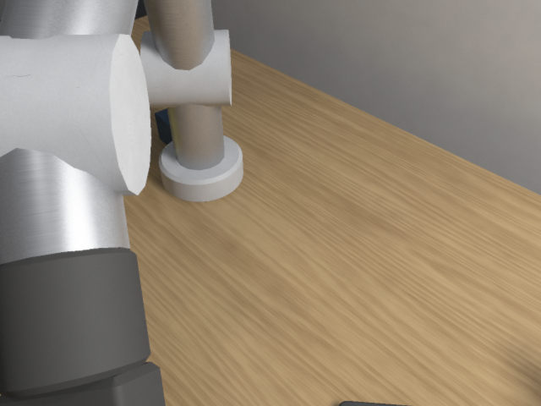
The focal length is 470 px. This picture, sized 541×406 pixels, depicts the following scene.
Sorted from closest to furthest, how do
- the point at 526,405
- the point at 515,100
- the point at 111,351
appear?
1. the point at 111,351
2. the point at 526,405
3. the point at 515,100

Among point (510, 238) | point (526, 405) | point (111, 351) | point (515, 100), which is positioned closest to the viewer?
point (111, 351)

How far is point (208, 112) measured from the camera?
509 millimetres

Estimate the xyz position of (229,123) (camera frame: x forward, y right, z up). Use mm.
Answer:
(684, -59, 114)

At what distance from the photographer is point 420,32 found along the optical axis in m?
0.695

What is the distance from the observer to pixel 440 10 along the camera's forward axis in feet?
2.155

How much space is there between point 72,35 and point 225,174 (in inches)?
13.61

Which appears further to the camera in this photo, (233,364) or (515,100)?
(515,100)

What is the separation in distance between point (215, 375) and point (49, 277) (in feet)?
0.848

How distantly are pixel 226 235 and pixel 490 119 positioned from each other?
1.412ft

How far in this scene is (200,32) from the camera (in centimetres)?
43.4

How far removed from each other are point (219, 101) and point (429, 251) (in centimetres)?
27.6

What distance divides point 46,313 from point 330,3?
0.725m

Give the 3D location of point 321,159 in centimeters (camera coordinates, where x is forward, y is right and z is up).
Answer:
(62.7, 6.8, 5.8)

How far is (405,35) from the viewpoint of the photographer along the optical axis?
71.5 cm

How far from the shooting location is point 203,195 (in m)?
0.557

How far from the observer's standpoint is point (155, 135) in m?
0.663

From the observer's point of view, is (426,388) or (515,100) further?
(515,100)

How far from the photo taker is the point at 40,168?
0.199 meters

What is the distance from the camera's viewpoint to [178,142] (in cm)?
53.7

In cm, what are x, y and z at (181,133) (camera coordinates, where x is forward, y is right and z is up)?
(52.3, -9.8, 7.7)

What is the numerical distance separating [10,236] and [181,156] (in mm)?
363
